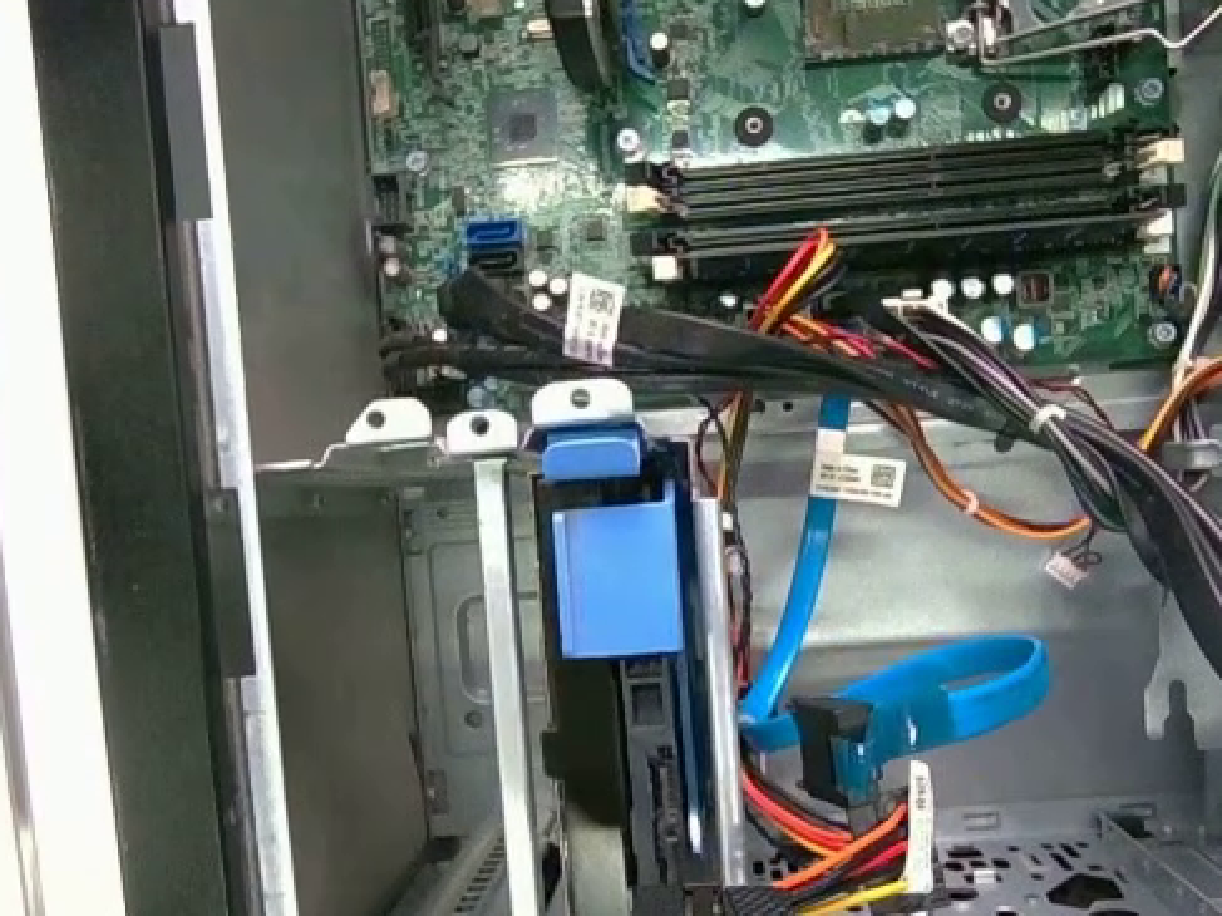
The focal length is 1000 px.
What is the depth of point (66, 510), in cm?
34.5
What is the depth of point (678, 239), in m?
0.29
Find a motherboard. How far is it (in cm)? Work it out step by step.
Position in the image: (643, 114)
Opposite edges: (372, 150), (1178, 150)
Size in pixels = 1178 − 372 = 806 px
Physical size ≈ 23.8 cm
Distance = focal length × physical size ÷ size in pixels = 1000 × 23.8 ÷ 806 = 29.5 cm
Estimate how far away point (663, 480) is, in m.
0.18
